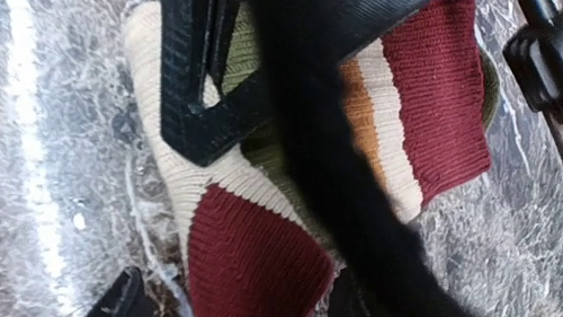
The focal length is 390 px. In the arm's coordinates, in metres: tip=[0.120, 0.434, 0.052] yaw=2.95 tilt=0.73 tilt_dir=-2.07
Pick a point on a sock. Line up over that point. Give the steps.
Sock: at (259, 273)
Spot straight below the gripper: (226, 276)
Offset right in the image: about 0.008 m
Offset up in the image: about 0.001 m
Image right, in the arm's axes = (cos(yaw), sin(yaw)) = (cos(2.95), sin(2.95)) = (-0.982, 0.190)
Image up, in the arm's axes = (-sin(yaw), cos(yaw)) = (-0.190, -0.982)
Move = offset right * image right + offset up * image up = 0.008 * (-0.982, 0.190) + 0.001 * (-0.190, -0.982) = (-0.008, 0.001) m
Goal = tip + move = (0.120, 0.434) + (-0.008, 0.001) = (0.112, 0.435) m
Distance to move = sqrt((-0.008)^2 + 0.001^2) = 0.008 m
Already lined up (within 0.02 m)? 0.008 < 0.02, so yes
